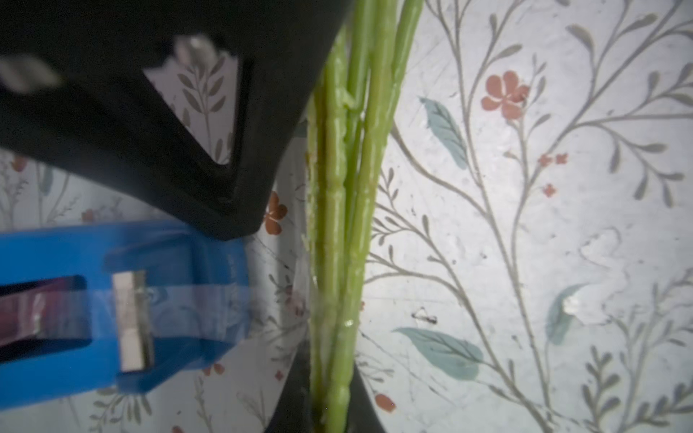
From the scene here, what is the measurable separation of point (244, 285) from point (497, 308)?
98 millimetres

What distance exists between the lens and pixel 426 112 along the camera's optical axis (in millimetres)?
90

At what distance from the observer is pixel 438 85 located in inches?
3.50

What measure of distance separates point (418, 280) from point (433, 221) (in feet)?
0.07

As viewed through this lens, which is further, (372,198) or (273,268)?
(273,268)

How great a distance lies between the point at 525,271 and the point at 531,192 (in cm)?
2.6

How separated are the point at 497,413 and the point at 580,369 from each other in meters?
0.03

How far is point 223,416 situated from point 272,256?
73 mm

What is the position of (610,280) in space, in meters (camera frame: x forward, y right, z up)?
(0.080, 0.093, -0.020)

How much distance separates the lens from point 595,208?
0.263 feet

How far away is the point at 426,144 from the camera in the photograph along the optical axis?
9.0cm

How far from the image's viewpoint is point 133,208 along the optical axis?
112 millimetres

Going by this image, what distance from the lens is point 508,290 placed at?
0.282ft

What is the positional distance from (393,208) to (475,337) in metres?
0.05

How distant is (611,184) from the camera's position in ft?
0.26

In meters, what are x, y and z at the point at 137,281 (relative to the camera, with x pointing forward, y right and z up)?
(0.079, -0.063, -0.021)

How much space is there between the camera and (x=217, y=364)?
0.11 m

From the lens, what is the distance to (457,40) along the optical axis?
87 mm

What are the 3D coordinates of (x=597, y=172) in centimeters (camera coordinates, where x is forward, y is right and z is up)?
(8.0, 8.9, 1.3)
